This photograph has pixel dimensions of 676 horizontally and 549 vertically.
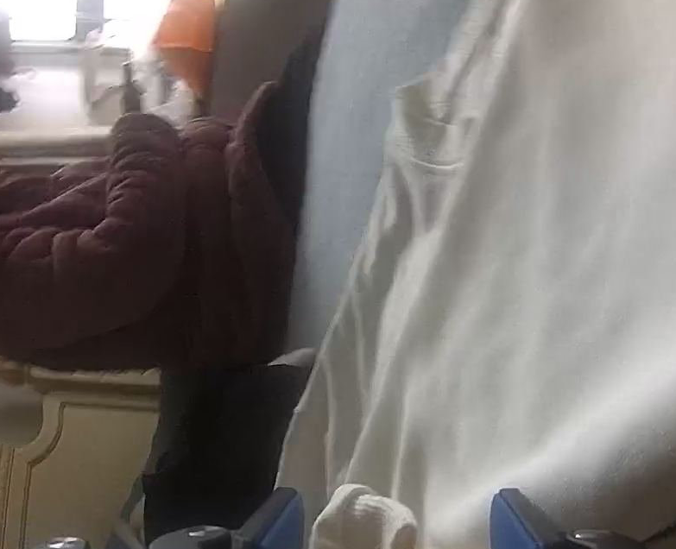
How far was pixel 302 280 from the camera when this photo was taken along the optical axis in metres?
0.727

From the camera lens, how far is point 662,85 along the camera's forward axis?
5.88 inches

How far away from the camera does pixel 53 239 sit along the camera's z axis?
0.746 m

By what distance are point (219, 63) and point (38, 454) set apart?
3.354 ft

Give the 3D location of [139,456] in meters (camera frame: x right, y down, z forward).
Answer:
(-0.469, 0.409, 1.411)

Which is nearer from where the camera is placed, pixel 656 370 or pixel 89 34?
pixel 656 370

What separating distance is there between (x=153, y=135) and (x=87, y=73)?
157.3 cm

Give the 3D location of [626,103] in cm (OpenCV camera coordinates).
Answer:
(7.9, -5.0, 16.4)

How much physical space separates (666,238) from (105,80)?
2359mm

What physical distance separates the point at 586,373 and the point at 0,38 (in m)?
2.145

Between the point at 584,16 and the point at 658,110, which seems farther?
the point at 584,16

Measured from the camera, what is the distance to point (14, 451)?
134.2 centimetres

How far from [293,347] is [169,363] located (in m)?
0.226

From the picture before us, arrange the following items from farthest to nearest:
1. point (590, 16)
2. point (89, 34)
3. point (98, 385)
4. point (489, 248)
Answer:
point (89, 34) > point (98, 385) > point (489, 248) > point (590, 16)

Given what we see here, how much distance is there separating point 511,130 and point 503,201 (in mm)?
26

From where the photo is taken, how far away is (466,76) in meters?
0.284

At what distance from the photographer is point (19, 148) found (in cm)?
153.5

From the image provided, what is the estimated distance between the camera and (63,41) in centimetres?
215.8

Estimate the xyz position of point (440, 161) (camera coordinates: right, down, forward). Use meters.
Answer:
(0.046, -0.052, 0.290)

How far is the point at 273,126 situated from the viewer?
33.21 inches

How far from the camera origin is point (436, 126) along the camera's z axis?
0.302 metres

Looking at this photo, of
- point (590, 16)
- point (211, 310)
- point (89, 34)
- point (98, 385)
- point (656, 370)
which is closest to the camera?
point (656, 370)

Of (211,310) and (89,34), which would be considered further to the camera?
(89,34)
